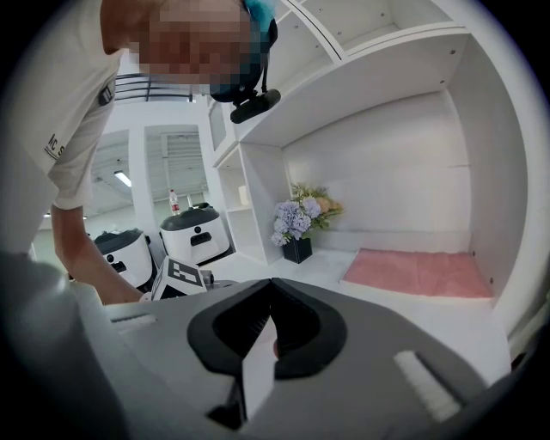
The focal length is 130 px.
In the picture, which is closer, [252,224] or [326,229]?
[326,229]

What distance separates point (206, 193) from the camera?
4904mm

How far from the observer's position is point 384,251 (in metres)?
0.368

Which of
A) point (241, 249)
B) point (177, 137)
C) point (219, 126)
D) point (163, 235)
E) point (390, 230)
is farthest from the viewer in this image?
point (177, 137)

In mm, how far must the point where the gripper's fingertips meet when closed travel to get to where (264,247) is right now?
424

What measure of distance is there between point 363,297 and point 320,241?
35.5 centimetres

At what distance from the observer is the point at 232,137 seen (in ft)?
1.495

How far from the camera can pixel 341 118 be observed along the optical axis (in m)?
0.384

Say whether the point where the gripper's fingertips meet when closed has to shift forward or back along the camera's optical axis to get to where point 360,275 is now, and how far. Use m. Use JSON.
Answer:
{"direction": "forward", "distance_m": 0.202}

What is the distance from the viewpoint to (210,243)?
1.044m

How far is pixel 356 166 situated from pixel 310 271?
40.9 cm

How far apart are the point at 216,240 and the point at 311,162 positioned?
98.2cm

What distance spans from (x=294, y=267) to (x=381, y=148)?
0.525 metres

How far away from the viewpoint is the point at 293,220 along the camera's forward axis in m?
0.351

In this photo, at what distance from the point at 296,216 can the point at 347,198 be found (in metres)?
0.262

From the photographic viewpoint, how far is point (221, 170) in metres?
0.701

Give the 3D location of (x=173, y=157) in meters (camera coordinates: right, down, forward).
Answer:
(-2.321, -1.377, 2.346)

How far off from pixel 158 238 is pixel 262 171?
165.1 cm

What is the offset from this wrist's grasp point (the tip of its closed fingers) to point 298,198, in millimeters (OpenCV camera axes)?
(104, -134, 413)

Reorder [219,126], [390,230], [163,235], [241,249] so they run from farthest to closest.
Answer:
[163,235] > [241,249] > [219,126] > [390,230]

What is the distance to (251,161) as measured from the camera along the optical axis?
49.6cm

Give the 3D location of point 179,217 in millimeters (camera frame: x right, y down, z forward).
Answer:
(-810, -1, 950)

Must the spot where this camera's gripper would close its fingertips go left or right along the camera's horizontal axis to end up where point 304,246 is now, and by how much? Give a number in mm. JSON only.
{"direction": "right", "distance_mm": 126}

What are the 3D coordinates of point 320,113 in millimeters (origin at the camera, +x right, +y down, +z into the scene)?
(160, -365, 363)

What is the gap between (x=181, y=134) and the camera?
164.1 centimetres

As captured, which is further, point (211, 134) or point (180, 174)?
point (180, 174)

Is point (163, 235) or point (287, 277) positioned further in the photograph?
point (163, 235)
